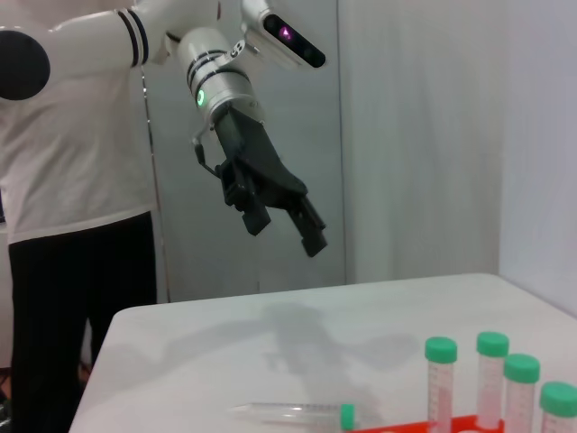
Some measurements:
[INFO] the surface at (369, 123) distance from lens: 58.7 inches.
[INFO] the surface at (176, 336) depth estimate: 26.1 inches.
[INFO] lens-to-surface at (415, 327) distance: 27.1 inches.
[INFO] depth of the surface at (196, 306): 30.0 inches.
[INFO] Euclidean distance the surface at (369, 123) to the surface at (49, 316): 36.2 inches.
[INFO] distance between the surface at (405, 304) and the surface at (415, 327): 3.1 inches.
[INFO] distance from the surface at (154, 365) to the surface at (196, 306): 6.9 inches.
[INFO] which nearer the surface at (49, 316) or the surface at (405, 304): The surface at (405, 304).
